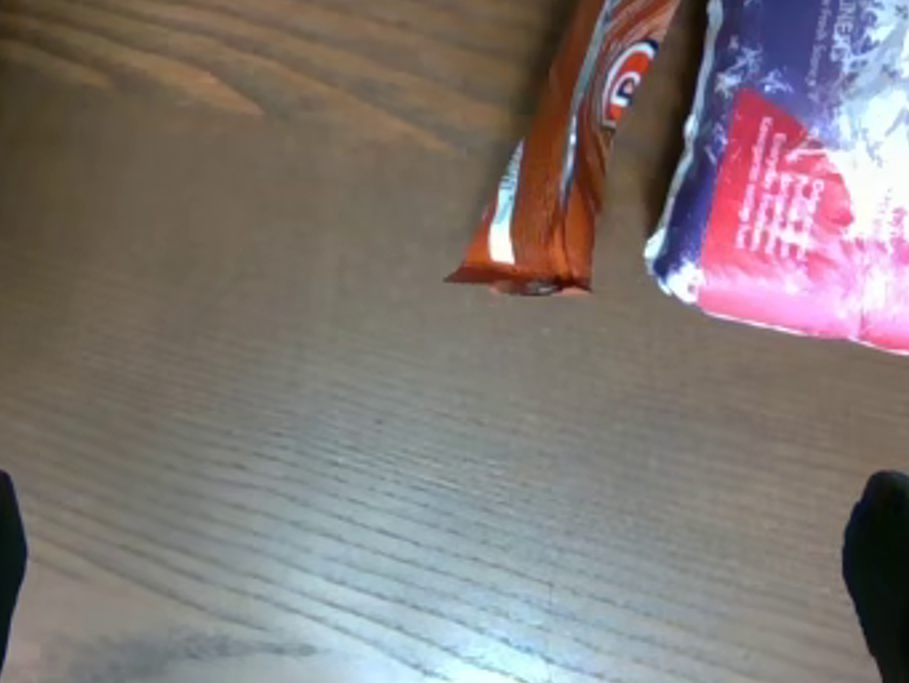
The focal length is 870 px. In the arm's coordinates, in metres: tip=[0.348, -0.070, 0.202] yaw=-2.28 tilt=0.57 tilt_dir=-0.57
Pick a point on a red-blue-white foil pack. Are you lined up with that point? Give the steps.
Red-blue-white foil pack: pixel (899, 214)
Where the gripper would land: (479, 375)
Gap right in the picture ≈ 0.118 m
Gap up in the picture ≈ 0.051 m
Picture right, in the arm's axes = (cos(yaw), sin(yaw)) = (cos(-2.28), sin(-2.28)) = (-0.651, -0.759)
Picture up, in the arm's axes = (-sin(yaw), cos(yaw)) = (0.759, -0.651)
Move = gap right × picture right + gap up × picture up = 0.118 × (-0.651, -0.759) + 0.051 × (0.759, -0.651) = (-0.038, -0.123) m
Target = tip + move = (0.348, -0.070) + (-0.038, -0.123) = (0.310, -0.193) m
Length of the move = √((-0.038)² + (-0.123)²) = 0.129 m
Lined up (within 0.02 m)? 0.129 ≥ 0.02, so no
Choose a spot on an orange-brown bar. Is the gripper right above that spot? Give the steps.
Orange-brown bar: pixel (526, 254)
Where the gripper would land: (479, 375)
Gap right in the picture ≈ 0.016 m
Gap up in the picture ≈ 0.041 m
Picture right, in the arm's axes = (cos(yaw), sin(yaw)) = (cos(-2.28), sin(-2.28)) = (-0.651, -0.759)
Picture up, in the arm's axes = (-sin(yaw), cos(yaw)) = (0.759, -0.651)
Move = gap right × picture right + gap up × picture up = 0.016 × (-0.651, -0.759) + 0.041 × (0.759, -0.651) = (0.021, -0.039) m
Target = tip + move = (0.348, -0.070) + (0.021, -0.039) = (0.369, -0.109) m
Length of the move = √(0.021² + (-0.039)²) = 0.044 m
Lined up (within 0.02 m)? 0.044 ≥ 0.02, so no
